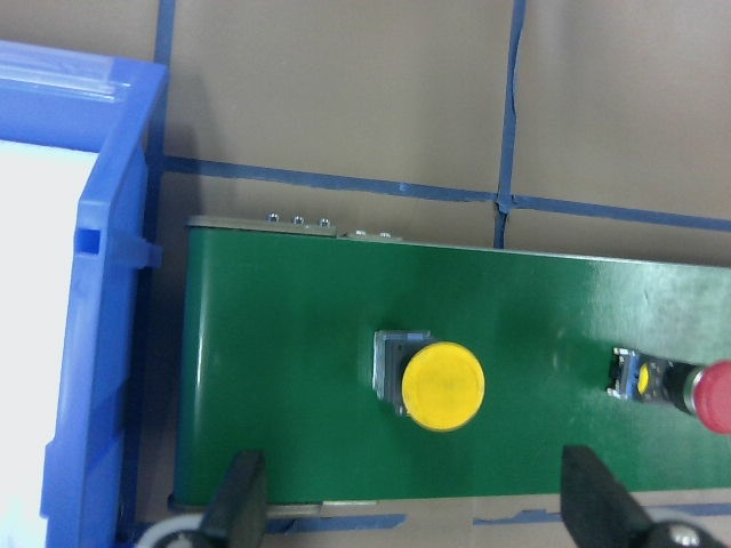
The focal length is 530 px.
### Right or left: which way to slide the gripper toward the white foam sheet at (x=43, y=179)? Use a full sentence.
Aligning the TCP with the white foam sheet at (x=43, y=179) requires a shift to the left.

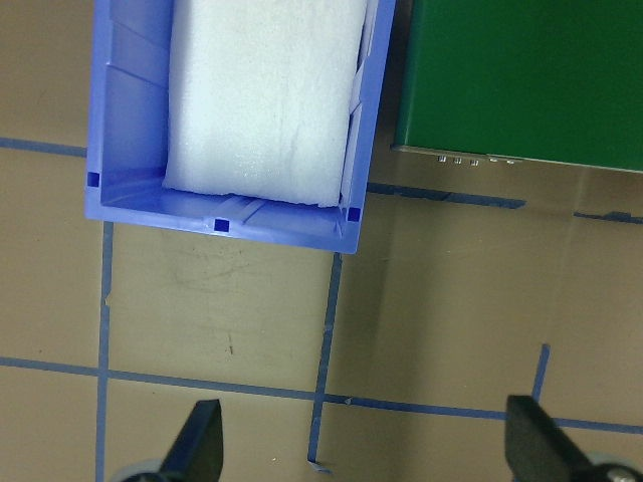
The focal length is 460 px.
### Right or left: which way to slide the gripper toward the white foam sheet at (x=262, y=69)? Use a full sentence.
Aligning the TCP with the white foam sheet at (x=262, y=69) requires a shift to the left.

